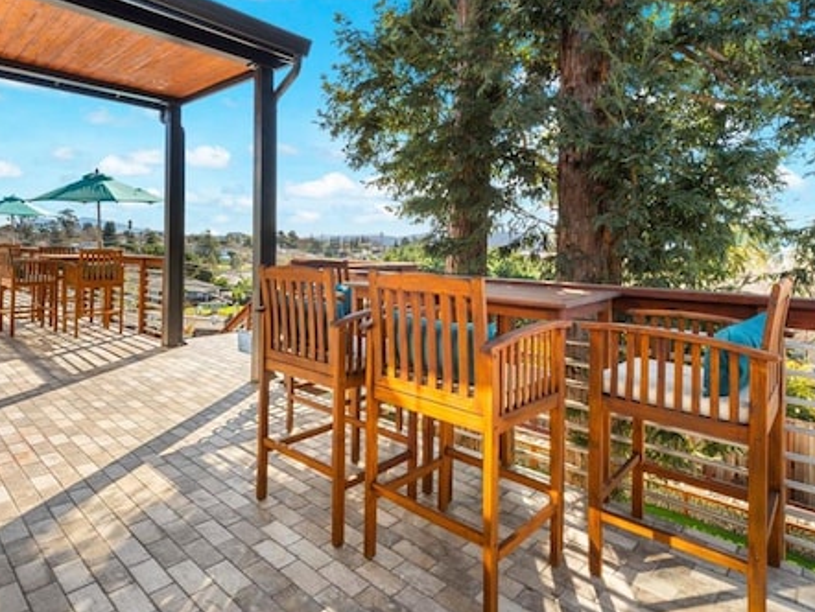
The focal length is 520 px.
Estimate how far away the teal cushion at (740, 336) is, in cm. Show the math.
Edge pixels: (765, 312), (703, 395)
True size: about 36.2 cm
Size in the image = sqrt((765 - 703)^2 + (395 - 312)^2) = 104 px
Distance = focal length * true size / size in the image = 520 * 36.2 / 104 = 181.0 cm
